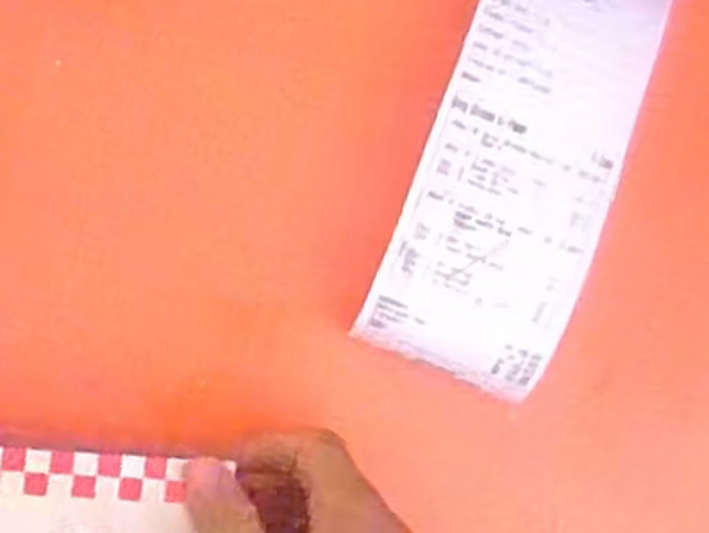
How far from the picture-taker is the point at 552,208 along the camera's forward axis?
18.64 inches

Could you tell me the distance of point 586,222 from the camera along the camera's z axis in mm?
472

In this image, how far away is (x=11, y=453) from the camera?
41.1 centimetres

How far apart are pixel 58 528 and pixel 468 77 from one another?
0.24 m

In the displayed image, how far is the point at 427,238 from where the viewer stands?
0.46 m

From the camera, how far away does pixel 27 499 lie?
41.1 centimetres

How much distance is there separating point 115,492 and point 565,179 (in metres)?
0.22

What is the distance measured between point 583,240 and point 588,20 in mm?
97

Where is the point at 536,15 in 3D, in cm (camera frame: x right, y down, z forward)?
(7.6, -10.4, 49.0)

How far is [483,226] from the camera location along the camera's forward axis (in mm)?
468

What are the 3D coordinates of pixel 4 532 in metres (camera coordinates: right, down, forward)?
(-0.126, 0.095, 0.410)

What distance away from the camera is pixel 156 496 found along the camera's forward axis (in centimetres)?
42.2

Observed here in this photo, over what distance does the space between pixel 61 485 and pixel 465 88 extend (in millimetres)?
224

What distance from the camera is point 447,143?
47.3 cm

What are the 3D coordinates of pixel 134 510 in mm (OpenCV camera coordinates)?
(-81, 90, 420)

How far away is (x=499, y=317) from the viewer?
467 millimetres
